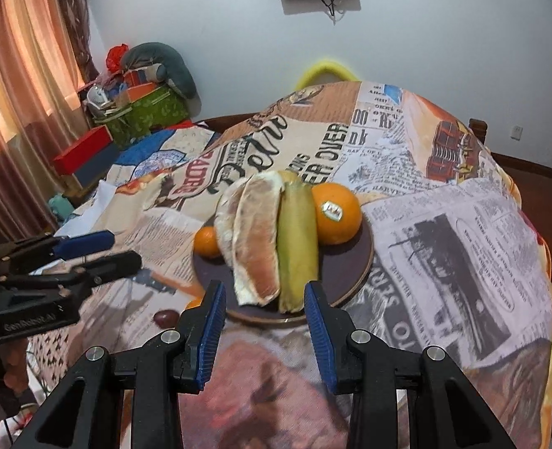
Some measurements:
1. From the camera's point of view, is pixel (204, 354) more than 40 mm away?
Yep
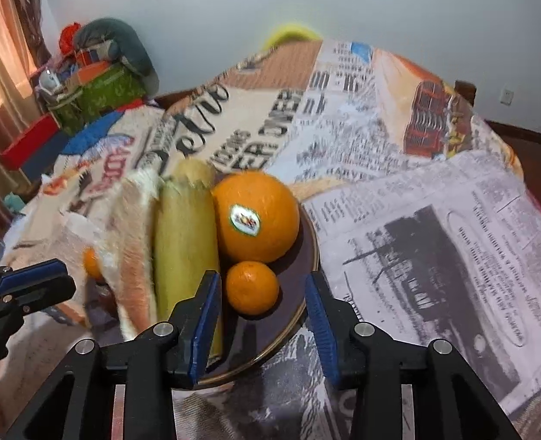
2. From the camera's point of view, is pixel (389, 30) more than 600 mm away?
Yep
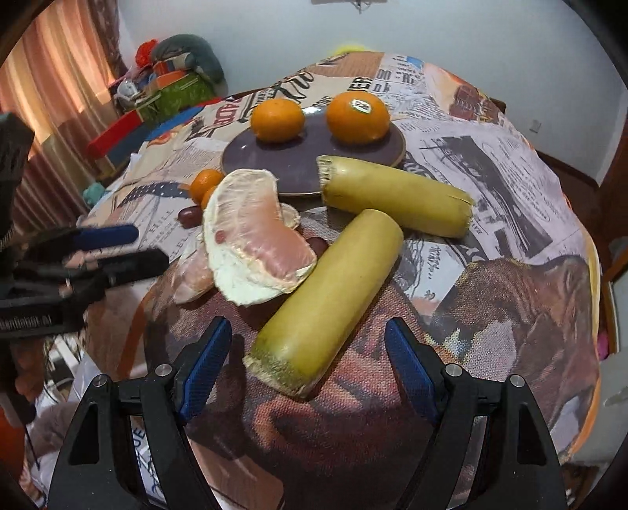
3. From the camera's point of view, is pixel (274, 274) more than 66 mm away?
Yep
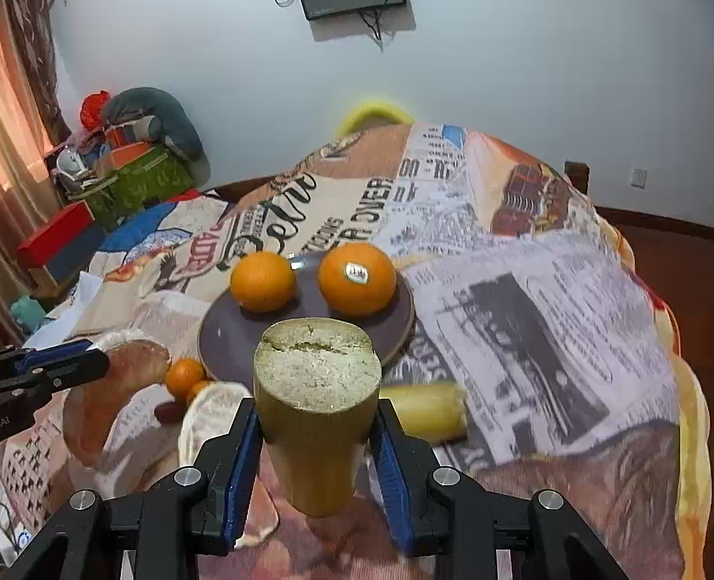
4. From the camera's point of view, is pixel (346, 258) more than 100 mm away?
Yep
